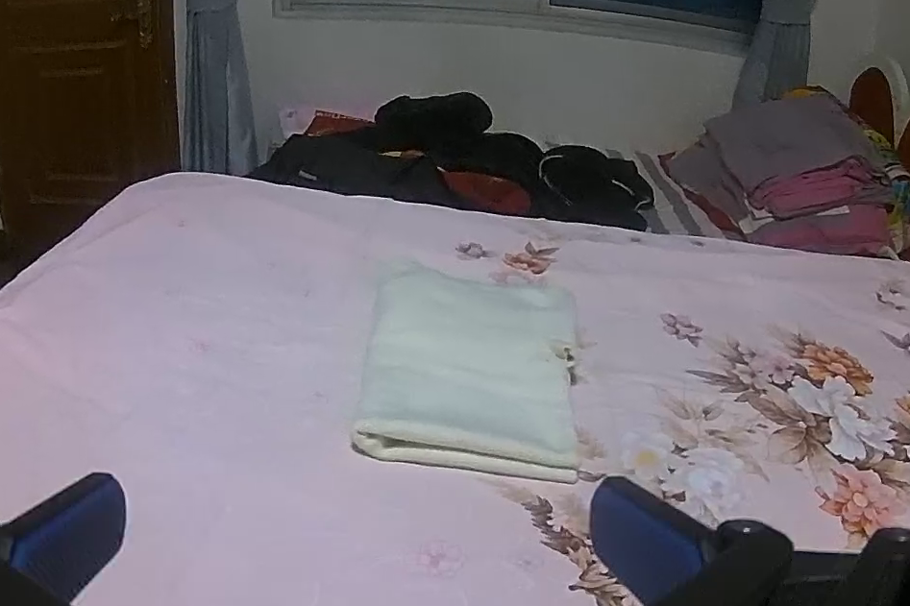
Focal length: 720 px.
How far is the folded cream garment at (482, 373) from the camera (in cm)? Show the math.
True size ≈ 19.7 cm
Edges: (364, 358), (569, 385)
Apparent size = √((569 − 364)² + (385 − 358)²) = 207 px
Distance from the camera = focal length × true size ÷ apparent size = 720 × 19.7 ÷ 207 = 68.5 cm
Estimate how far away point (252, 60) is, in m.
2.254
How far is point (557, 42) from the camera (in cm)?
213.6
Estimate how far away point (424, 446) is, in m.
0.585
